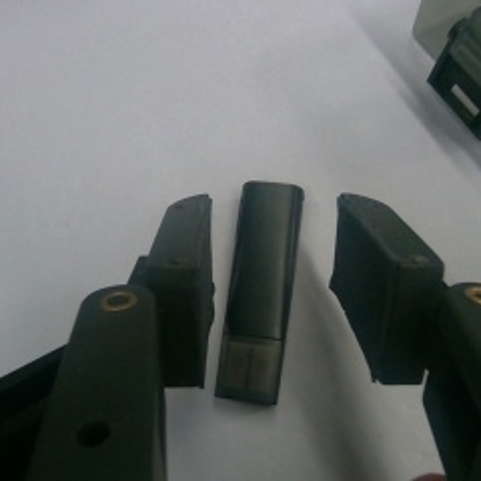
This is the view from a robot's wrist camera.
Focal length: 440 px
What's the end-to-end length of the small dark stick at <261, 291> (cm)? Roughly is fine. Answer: 6 cm
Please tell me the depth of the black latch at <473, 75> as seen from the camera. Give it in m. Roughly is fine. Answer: 0.13 m
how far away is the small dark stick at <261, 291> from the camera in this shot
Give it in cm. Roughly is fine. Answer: 12 cm
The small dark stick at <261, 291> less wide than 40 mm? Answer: Yes
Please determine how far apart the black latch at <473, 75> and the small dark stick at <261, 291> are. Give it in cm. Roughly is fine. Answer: 9 cm
